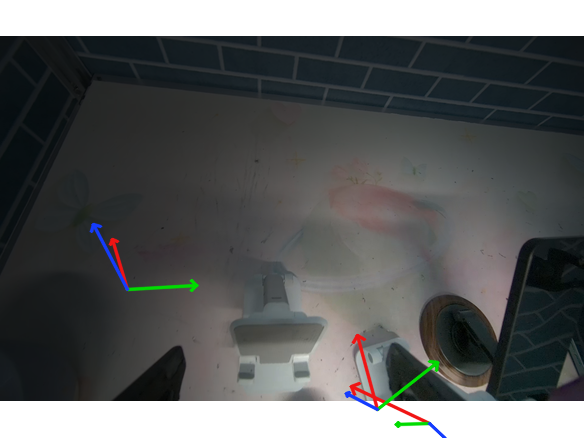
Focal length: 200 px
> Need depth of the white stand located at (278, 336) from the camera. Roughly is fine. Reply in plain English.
Roughly 15 centimeters.
